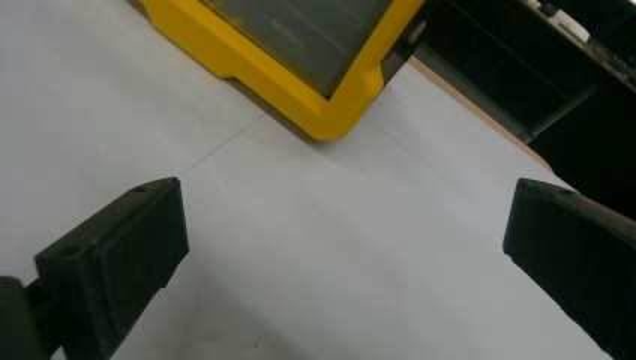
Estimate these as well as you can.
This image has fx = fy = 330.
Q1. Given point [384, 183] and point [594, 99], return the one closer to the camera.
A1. point [384, 183]

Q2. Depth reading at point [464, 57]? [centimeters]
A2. around 143.1 cm

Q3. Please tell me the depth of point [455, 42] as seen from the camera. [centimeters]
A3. around 143.2 cm

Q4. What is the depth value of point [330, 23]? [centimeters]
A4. around 15.7 cm

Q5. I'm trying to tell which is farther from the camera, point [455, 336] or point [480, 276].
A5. point [480, 276]

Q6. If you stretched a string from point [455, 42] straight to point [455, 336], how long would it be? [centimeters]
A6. around 154.4 cm

